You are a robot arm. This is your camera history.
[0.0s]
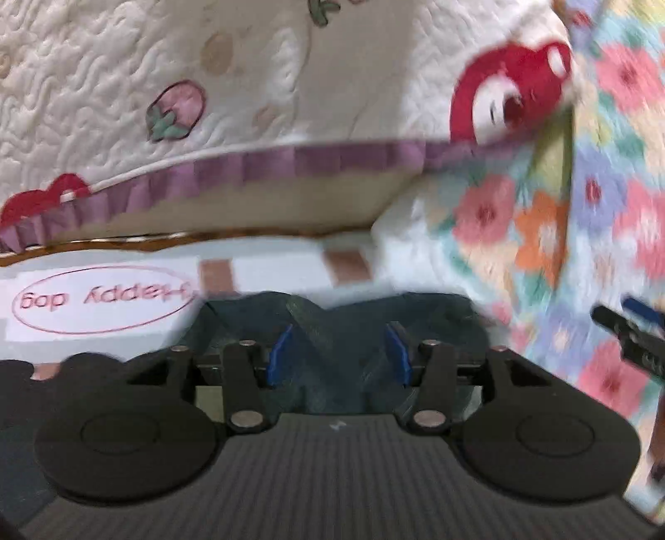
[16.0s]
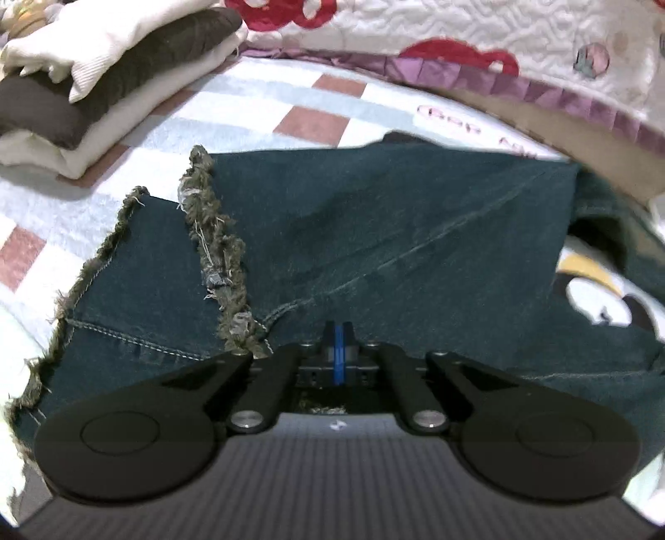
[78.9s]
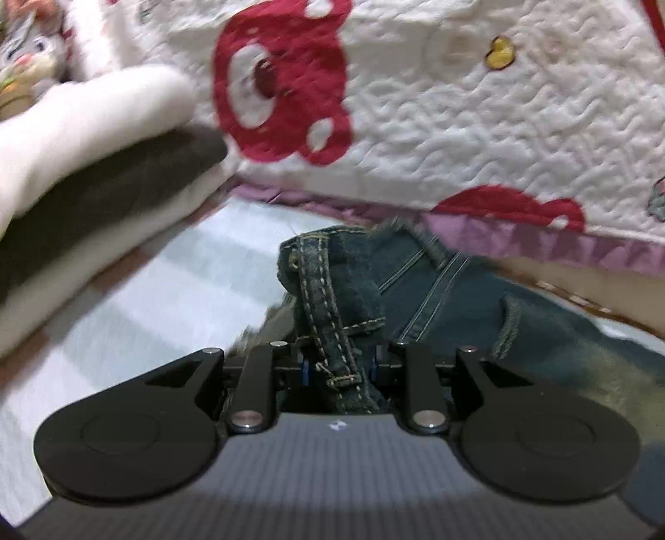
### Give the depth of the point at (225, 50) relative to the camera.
31.7cm

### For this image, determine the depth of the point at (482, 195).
30.5cm

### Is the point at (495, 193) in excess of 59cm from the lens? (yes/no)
no

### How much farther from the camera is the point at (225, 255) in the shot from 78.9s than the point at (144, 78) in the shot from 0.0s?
11.5cm

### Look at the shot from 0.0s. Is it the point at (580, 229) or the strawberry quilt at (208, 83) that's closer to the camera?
the strawberry quilt at (208, 83)

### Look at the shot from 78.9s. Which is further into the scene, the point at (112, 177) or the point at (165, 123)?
the point at (165, 123)

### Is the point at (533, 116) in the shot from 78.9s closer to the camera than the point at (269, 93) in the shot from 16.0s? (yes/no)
yes

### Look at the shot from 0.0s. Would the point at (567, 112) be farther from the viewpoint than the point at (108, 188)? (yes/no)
yes

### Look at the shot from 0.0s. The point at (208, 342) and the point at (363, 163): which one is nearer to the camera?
the point at (208, 342)

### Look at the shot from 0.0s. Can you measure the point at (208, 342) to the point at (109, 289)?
15.2cm

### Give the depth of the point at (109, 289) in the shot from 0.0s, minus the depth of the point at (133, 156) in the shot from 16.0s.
6.3cm

